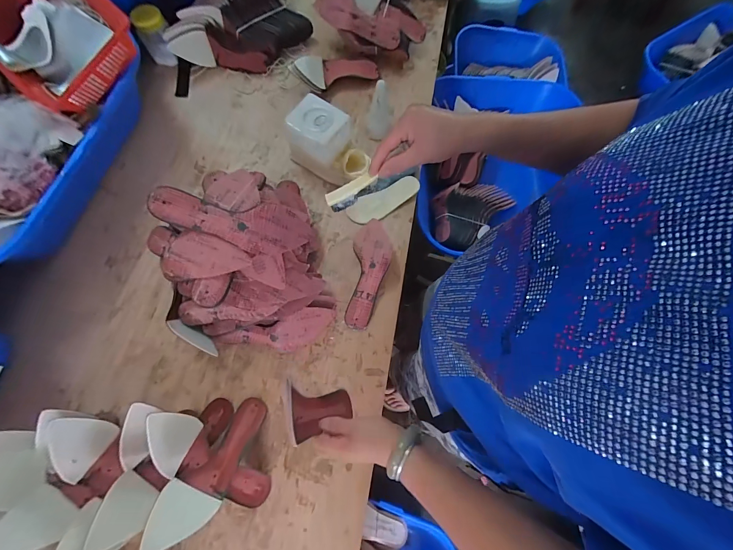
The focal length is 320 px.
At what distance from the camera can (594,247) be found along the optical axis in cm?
20.5

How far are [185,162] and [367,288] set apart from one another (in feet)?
1.782

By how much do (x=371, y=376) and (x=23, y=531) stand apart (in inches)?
21.70

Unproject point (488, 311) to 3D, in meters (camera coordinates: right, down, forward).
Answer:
(0.106, 0.032, 0.281)

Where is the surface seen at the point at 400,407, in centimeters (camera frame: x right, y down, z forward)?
(13.3, 52.3, 127.3)

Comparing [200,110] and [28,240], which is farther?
[200,110]

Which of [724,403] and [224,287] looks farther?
[224,287]

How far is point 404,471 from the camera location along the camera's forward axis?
401 mm

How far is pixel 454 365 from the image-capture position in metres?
0.354

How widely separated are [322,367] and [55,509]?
44.9 centimetres

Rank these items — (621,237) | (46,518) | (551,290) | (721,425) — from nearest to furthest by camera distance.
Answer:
(721,425) → (621,237) → (551,290) → (46,518)

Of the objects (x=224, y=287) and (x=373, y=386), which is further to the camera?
(x=373, y=386)

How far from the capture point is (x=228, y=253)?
50.3 cm

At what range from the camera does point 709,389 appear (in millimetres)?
145

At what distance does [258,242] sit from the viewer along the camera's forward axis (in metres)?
0.508

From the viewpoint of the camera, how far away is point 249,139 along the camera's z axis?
31.62 inches

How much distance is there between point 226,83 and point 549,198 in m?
0.913

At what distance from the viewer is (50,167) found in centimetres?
57.5

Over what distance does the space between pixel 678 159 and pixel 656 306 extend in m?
0.089

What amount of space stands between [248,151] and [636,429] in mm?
856

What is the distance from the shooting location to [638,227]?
0.628 ft

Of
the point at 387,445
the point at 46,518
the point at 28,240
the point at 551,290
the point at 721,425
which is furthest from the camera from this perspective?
the point at 28,240

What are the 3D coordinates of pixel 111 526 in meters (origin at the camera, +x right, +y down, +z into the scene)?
(-0.352, 0.348, 0.444)
